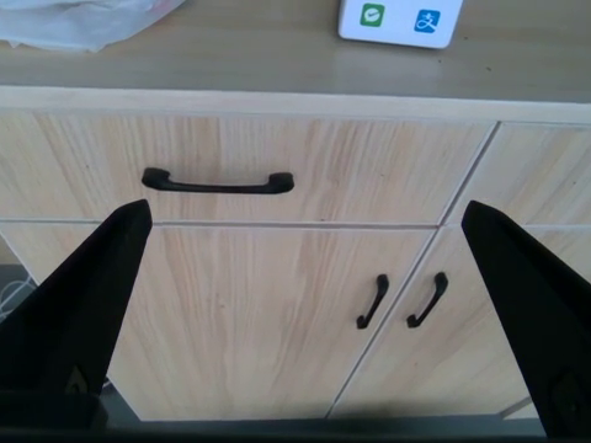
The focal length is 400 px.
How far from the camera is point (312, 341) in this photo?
0.601 meters

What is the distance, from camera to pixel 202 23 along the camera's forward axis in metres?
0.336

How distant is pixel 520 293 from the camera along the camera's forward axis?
98 mm

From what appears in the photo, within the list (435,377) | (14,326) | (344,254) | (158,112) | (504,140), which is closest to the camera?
(14,326)

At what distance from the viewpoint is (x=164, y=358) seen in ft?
2.072

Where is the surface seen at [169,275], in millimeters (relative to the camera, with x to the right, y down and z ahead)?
(-137, 59, 441)

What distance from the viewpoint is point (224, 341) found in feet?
1.927

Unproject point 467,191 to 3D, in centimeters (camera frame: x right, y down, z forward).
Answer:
(14.8, -2.6, 36.1)

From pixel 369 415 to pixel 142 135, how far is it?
89.5 centimetres

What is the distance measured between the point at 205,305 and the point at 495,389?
67.0 cm

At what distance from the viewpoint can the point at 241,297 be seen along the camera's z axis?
0.487 m

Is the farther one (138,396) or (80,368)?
(138,396)

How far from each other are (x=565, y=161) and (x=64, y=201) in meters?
0.415

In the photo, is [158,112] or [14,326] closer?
[14,326]

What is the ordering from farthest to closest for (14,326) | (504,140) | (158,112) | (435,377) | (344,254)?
(435,377) → (344,254) → (504,140) → (158,112) → (14,326)

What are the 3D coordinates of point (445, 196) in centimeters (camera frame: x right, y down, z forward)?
(13.0, -2.2, 36.3)

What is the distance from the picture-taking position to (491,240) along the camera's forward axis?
11.3 cm

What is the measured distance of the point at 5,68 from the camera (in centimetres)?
27.3

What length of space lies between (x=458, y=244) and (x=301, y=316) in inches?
8.61

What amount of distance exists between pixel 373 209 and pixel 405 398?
2.109ft

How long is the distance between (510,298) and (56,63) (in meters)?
0.311

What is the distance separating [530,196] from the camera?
372 millimetres
